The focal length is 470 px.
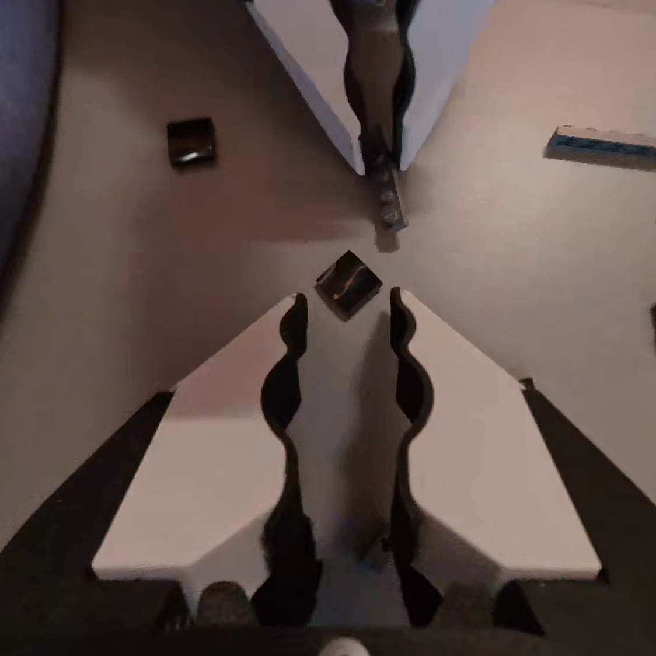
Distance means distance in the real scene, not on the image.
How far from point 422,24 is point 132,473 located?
4.84 inches

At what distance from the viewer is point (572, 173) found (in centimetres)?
16.4

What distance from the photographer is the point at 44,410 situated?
0.168m

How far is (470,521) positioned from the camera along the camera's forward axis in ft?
0.220

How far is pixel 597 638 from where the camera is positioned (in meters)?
0.053

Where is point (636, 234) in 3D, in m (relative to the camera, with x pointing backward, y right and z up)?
(-0.158, 0.107, 0.032)

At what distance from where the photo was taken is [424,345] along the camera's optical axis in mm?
106

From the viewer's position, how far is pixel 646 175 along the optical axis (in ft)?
0.529

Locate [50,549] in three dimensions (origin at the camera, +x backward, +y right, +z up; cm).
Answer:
(-6.6, -3.8, -3.0)

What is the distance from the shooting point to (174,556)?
0.210ft

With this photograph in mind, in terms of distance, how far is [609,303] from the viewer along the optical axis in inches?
6.12

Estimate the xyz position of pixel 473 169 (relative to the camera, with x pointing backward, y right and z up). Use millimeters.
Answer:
(-168, 53, 57)

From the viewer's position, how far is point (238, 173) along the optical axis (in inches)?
6.95

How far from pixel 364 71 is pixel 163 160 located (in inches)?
3.24
